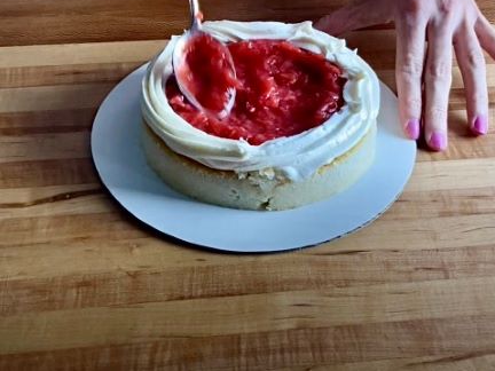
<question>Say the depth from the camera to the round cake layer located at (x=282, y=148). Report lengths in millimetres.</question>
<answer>about 800 mm</answer>
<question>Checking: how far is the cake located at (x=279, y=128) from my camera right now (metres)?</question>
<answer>about 0.820 m</answer>
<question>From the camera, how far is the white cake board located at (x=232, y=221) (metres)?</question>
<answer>about 0.806 m</answer>
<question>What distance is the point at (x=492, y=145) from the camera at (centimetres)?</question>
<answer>about 87.1 cm</answer>
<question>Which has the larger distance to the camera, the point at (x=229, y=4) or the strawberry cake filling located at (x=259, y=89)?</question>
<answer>the point at (x=229, y=4)</answer>
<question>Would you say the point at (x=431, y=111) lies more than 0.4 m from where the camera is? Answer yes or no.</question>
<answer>yes</answer>
